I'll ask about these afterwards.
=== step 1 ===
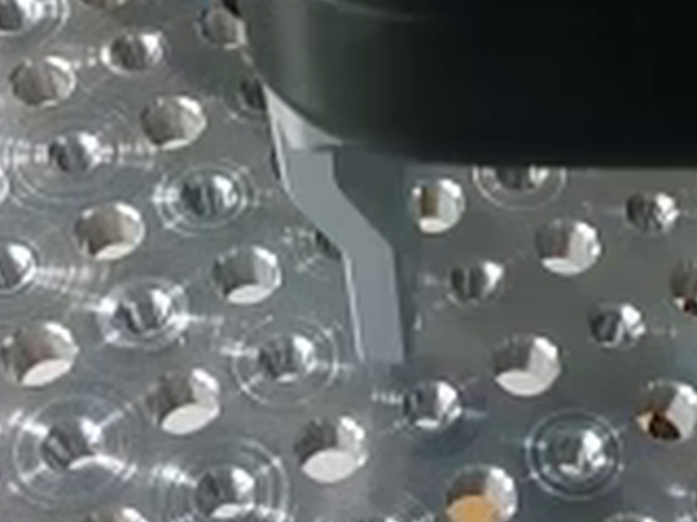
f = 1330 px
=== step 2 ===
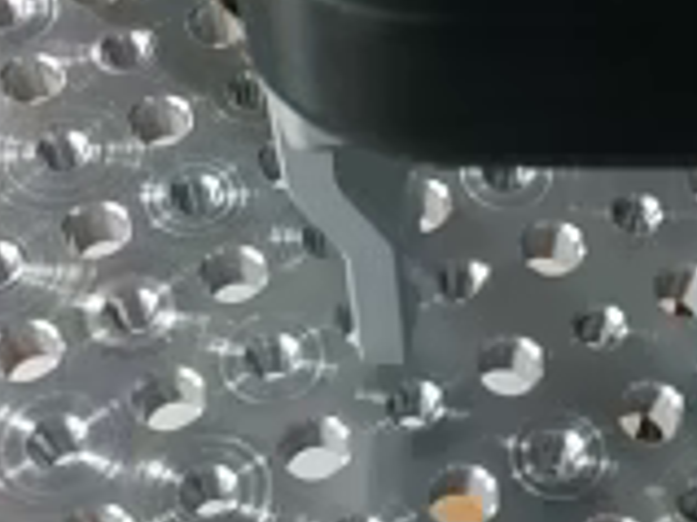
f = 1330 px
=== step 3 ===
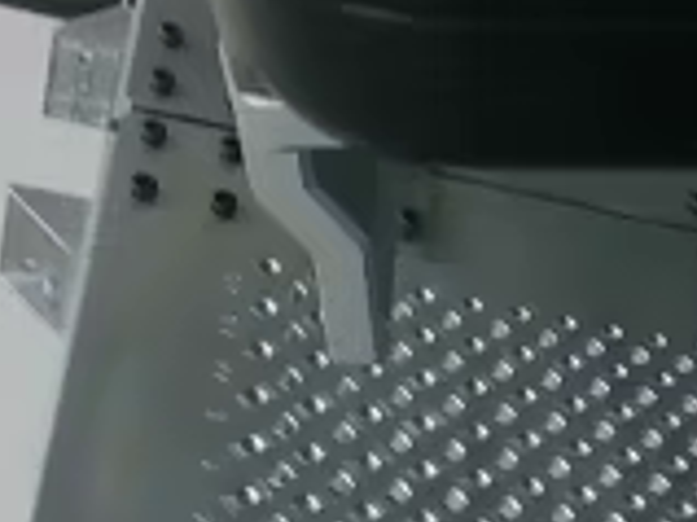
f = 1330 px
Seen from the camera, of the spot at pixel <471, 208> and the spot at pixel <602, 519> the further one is the spot at pixel <471, 208>.
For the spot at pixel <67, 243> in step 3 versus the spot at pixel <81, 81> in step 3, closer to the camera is the spot at pixel <67, 243> in step 3.
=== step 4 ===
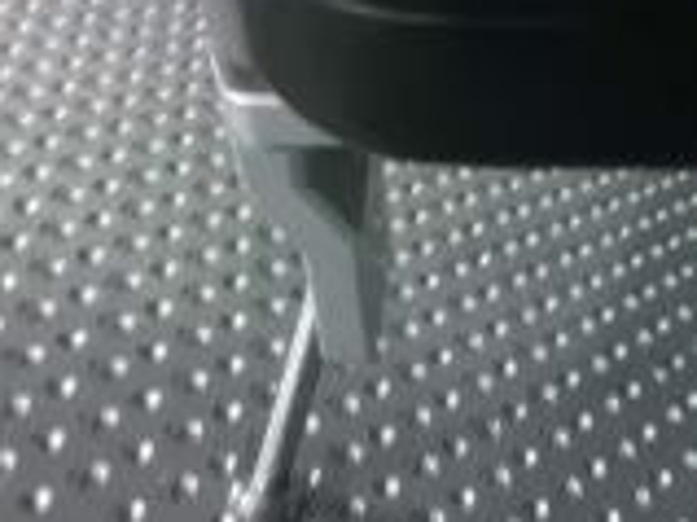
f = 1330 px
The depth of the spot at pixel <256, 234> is 41.9 cm.
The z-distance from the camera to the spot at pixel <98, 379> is 34.1 cm.
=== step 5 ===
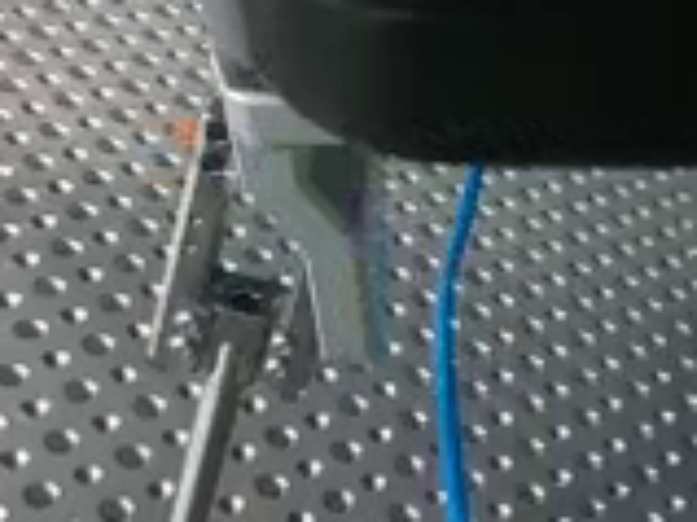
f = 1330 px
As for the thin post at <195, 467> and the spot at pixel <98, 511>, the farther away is the spot at pixel <98, 511>.
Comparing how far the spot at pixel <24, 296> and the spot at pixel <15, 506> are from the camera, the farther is the spot at pixel <24, 296>.
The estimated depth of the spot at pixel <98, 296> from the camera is 44.0 cm.
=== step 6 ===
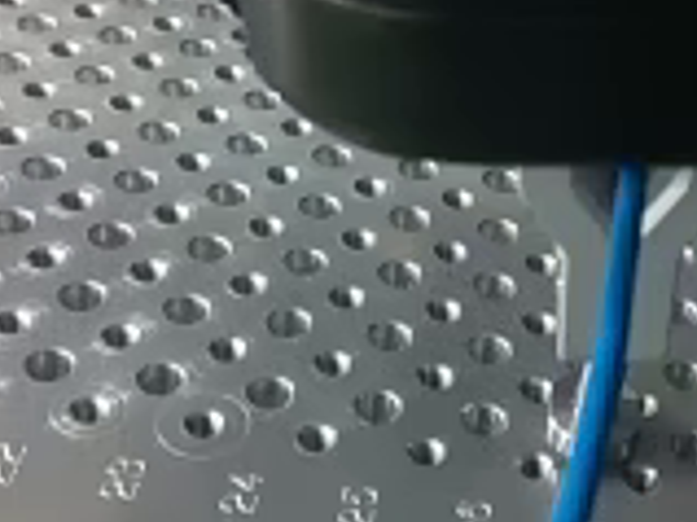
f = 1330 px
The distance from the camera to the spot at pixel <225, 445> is 23.9 cm.
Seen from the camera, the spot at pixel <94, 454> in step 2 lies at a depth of 17.5 cm.
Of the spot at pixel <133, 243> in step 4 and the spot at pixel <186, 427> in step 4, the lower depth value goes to the spot at pixel <186, 427> in step 4.
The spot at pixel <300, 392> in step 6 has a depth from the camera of 25.1 cm.
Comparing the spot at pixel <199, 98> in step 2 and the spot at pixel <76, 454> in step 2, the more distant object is the spot at pixel <199, 98> in step 2.
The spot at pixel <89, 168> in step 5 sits 48.6 cm from the camera.
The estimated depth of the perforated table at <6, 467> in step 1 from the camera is 17.3 cm.
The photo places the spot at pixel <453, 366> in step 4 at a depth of 38.1 cm.
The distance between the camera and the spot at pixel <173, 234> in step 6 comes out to 28.6 cm.
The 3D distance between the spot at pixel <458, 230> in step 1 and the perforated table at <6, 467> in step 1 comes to 6.7 cm.
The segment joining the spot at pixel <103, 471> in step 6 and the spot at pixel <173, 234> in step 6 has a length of 6.7 cm.
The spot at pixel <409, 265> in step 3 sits 52.2 cm from the camera.
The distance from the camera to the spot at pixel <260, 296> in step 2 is 18.5 cm.
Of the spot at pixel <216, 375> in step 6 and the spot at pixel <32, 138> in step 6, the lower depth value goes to the spot at pixel <216, 375> in step 6.
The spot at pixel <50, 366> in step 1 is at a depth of 18.0 cm.
